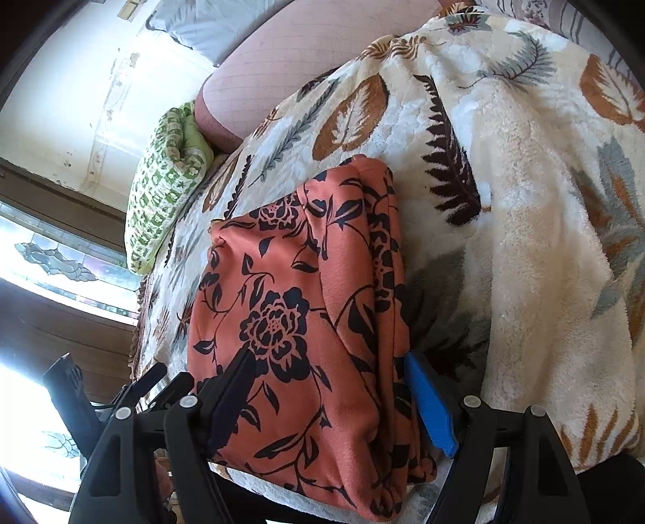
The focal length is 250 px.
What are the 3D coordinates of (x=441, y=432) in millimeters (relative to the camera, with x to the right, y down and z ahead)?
(39, 50, 67)

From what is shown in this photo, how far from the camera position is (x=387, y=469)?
9.2cm

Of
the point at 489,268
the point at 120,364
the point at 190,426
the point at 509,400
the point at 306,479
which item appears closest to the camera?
the point at 190,426

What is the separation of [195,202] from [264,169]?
320mm

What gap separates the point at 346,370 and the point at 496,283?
8.5cm

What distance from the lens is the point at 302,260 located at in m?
0.17

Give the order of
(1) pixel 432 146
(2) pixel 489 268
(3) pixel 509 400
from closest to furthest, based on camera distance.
(3) pixel 509 400, (2) pixel 489 268, (1) pixel 432 146

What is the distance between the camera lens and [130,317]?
95.8 centimetres

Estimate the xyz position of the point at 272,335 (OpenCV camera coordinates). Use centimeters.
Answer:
(-3.7, 3.5, 16.6)

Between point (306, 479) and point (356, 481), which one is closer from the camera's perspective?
point (356, 481)

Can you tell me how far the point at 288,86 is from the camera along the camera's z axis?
0.43m

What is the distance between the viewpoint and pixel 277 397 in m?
0.14

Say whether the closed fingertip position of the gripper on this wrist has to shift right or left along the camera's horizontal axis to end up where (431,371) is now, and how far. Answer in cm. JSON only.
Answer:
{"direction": "right", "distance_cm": 4.3}

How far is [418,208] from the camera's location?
0.577 ft

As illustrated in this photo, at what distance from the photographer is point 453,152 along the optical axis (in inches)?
6.38

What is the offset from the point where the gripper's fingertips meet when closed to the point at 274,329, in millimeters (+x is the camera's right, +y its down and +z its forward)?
(-38, -5, 38)

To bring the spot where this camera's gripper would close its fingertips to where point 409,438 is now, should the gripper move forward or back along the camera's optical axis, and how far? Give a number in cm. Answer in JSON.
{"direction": "back", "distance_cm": 3.1}

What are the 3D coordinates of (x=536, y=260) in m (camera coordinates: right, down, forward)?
(0.097, -0.011, 0.084)

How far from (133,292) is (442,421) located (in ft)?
4.62

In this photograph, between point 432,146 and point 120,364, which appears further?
point 120,364

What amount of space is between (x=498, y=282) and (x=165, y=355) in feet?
1.76

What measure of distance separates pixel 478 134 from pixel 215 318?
26.0 centimetres

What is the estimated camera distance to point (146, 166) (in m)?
0.52

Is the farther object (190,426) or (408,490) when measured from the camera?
(408,490)

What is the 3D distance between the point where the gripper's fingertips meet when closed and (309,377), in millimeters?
23

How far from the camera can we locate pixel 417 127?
0.651 feet

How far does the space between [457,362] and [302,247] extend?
130 millimetres
